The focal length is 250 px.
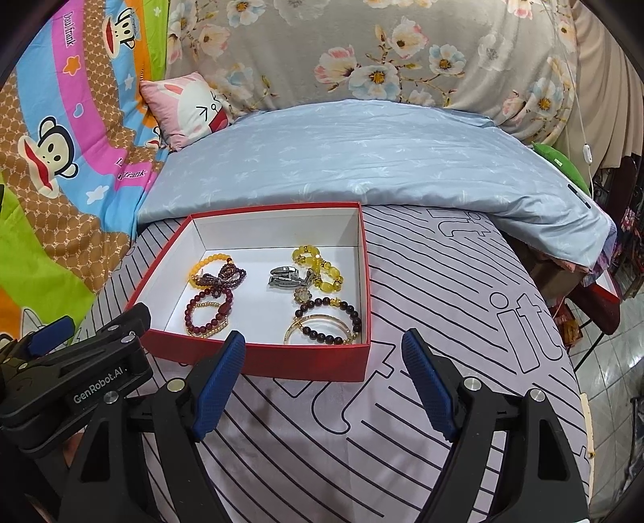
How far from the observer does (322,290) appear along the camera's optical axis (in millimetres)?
271

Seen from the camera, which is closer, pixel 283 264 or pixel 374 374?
pixel 374 374

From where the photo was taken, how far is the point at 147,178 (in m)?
0.48

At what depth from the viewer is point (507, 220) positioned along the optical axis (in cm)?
37.6

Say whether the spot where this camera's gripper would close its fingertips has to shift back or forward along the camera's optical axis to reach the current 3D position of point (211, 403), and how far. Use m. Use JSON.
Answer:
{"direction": "back", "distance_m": 0.057}

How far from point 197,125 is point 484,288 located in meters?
1.03

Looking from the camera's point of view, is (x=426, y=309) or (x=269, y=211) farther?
(x=269, y=211)

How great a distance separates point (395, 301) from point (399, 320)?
0.02 metres

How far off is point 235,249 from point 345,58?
3.154 ft

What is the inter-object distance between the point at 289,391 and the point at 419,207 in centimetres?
33.8

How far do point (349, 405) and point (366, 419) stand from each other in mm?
18

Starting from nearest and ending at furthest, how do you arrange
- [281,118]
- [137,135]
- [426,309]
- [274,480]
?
[274,480] < [426,309] < [137,135] < [281,118]

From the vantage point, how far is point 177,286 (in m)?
0.28

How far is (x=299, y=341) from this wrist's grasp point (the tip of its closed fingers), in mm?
108

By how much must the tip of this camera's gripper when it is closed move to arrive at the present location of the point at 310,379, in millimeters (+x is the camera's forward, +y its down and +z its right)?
(72, 57, -13)

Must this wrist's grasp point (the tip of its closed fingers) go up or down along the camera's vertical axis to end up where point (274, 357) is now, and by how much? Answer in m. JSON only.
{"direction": "down", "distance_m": 0.025}

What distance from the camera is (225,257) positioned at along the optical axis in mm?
323

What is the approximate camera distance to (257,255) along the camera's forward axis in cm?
32.6

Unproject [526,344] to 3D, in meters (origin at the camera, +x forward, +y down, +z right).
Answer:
(0.190, 0.078, 0.214)

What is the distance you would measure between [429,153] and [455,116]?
0.62 m

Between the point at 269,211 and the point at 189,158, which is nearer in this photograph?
the point at 269,211

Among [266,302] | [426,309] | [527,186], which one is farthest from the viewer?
[527,186]

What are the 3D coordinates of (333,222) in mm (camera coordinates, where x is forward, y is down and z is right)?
(301, -59, 12)

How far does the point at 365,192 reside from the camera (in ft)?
1.23

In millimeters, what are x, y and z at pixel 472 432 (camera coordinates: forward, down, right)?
(49, 45, 41)

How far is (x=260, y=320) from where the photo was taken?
252mm

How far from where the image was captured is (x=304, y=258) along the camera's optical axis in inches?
11.84
